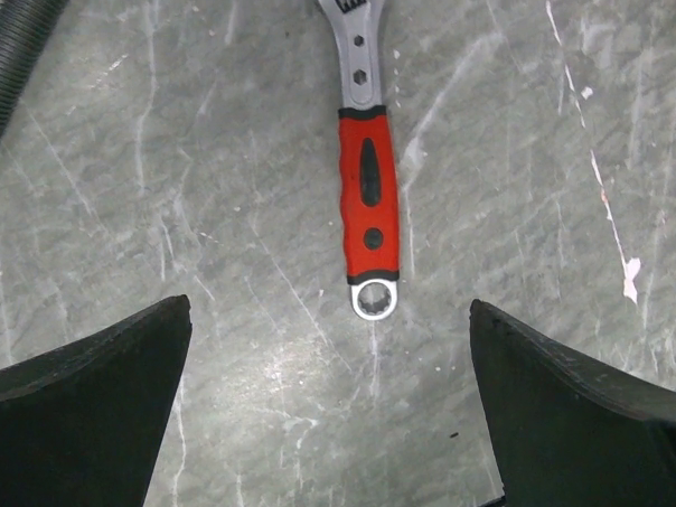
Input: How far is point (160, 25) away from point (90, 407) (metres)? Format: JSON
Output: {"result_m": 0.257}
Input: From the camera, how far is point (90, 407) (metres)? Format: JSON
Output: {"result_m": 0.093}
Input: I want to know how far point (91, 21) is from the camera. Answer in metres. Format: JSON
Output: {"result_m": 0.280}
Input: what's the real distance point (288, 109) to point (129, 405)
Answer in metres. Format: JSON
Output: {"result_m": 0.225}
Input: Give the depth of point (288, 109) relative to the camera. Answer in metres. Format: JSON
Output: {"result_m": 0.298}
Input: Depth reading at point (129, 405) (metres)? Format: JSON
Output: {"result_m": 0.109}
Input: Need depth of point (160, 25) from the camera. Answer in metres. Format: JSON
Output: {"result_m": 0.283}
